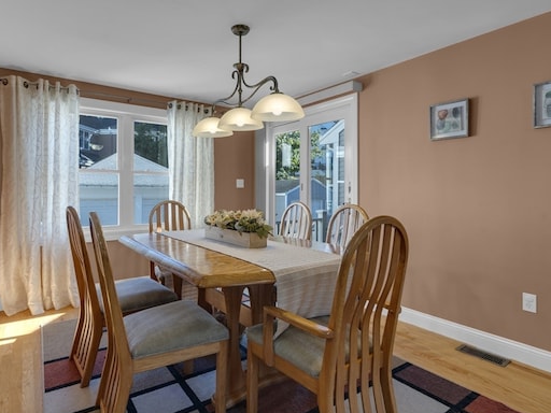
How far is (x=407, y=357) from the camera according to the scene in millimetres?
2394

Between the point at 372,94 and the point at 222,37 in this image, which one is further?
the point at 372,94

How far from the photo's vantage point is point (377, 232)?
127 cm

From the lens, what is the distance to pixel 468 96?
2658 millimetres

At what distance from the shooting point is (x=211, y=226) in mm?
2398

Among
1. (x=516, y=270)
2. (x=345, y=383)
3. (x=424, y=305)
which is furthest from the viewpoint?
(x=424, y=305)

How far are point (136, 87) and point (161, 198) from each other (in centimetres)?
119

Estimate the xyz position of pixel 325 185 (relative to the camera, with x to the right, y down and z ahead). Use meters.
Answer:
(0.52, -0.22, 3.86)

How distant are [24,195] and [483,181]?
360 centimetres

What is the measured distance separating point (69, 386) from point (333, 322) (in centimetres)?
156

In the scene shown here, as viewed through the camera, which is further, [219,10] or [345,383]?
[219,10]

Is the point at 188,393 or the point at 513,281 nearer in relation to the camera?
the point at 188,393

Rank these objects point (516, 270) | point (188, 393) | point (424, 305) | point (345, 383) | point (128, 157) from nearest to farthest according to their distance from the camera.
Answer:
point (345, 383) → point (188, 393) → point (516, 270) → point (424, 305) → point (128, 157)

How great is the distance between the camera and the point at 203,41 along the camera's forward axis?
253 cm

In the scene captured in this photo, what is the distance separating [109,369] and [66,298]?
1.86 meters

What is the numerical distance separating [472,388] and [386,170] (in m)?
1.75

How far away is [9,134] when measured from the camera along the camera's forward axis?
290cm

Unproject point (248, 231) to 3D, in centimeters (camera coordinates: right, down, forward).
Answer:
(-16, 15, 208)

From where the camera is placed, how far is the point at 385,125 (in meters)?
3.20

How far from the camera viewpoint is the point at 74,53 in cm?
267

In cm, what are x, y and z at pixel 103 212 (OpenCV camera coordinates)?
(-178, 6, 362)

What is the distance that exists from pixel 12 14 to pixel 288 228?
7.85 ft

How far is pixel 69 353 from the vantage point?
2.28 metres
